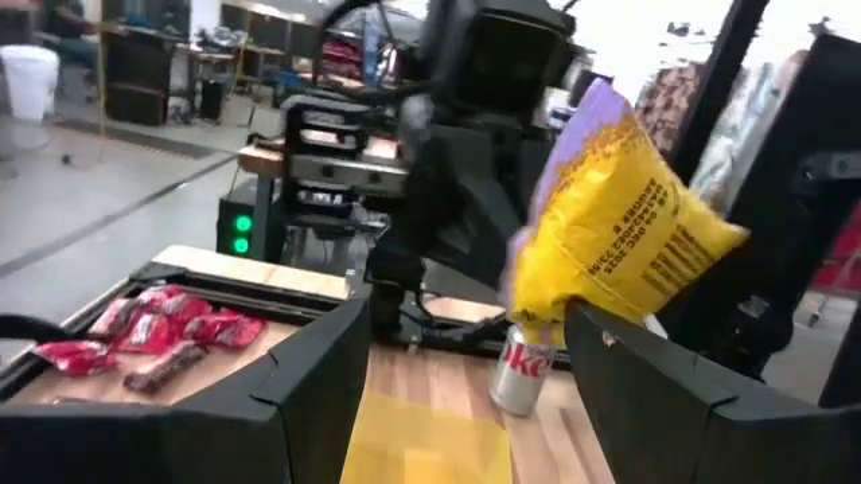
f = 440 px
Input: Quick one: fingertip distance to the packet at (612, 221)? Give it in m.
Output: 0.041
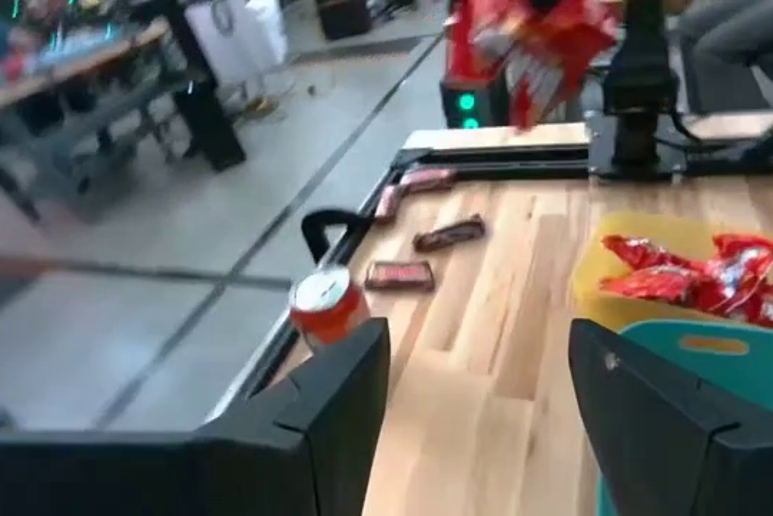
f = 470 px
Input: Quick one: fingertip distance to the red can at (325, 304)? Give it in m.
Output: 0.302
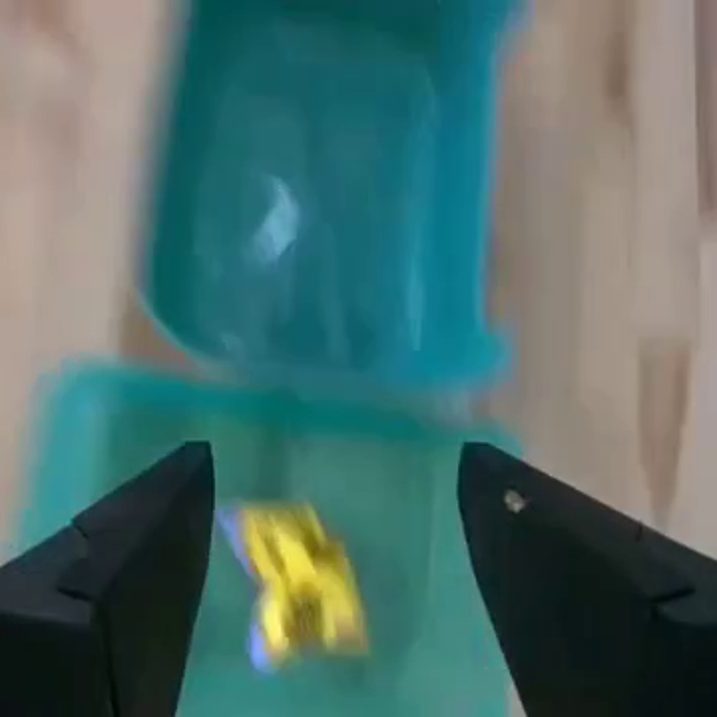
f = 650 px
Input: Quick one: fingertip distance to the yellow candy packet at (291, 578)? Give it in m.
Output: 0.171
